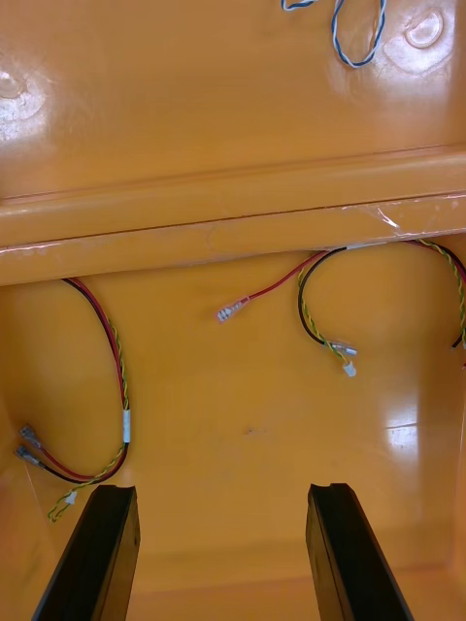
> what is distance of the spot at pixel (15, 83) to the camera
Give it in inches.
7.4 in
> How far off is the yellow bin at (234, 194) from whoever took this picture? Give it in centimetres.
14.7 cm
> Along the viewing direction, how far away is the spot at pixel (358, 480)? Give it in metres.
0.271 m
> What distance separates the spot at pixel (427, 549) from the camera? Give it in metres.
0.294 m
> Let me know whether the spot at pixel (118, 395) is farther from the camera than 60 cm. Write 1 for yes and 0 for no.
0
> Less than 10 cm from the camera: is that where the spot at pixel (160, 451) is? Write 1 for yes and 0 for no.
0
